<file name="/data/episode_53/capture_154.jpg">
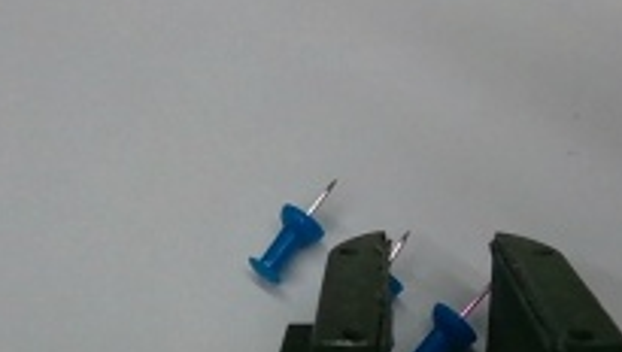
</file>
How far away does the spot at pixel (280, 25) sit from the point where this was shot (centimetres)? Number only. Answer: 15.8
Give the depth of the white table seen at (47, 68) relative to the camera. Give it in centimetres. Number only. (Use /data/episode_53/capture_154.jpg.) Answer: 16.0
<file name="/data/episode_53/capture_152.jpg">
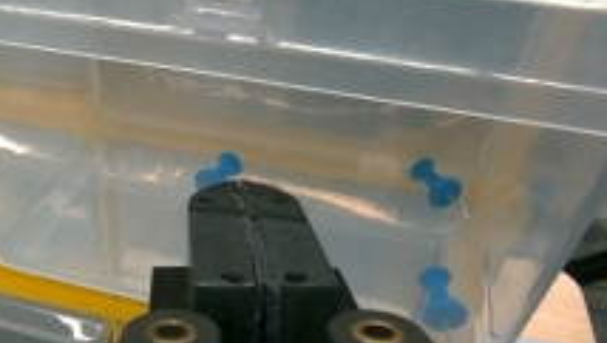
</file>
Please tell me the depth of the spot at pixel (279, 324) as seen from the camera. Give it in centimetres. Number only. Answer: 8.3
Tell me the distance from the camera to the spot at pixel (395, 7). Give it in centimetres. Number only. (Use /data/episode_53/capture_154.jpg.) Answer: 15.6
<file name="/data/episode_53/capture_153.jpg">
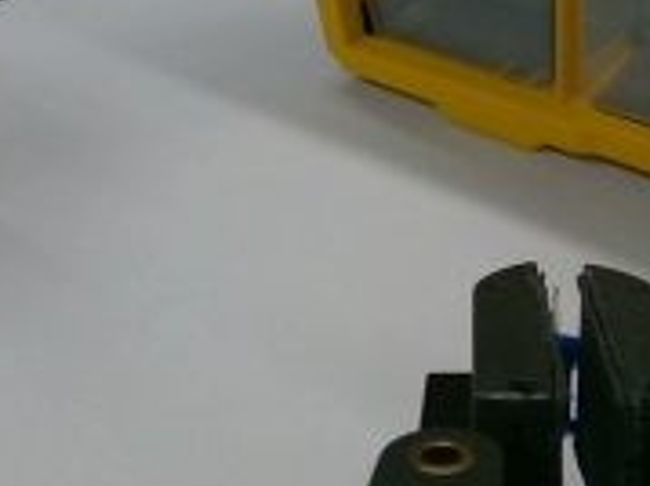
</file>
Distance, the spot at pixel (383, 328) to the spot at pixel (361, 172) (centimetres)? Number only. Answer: 9.7
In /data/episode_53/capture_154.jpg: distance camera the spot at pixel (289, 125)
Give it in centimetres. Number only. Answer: 14.0
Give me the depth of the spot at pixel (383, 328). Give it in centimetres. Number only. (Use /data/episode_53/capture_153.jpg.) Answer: 29.5
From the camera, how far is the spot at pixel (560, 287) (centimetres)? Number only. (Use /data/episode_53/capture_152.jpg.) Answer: 47.9
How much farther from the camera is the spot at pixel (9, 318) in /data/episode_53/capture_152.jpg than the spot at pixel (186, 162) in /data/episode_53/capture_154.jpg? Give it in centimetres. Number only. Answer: 11.9
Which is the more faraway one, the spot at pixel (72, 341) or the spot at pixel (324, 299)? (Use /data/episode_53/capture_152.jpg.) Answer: spot at pixel (72, 341)
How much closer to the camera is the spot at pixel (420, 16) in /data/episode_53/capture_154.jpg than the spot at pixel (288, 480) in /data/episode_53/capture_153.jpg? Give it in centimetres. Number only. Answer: 10.3
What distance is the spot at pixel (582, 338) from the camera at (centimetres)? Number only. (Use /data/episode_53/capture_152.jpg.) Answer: 43.9
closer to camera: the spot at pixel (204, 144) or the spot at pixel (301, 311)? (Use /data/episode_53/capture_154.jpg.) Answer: spot at pixel (301, 311)
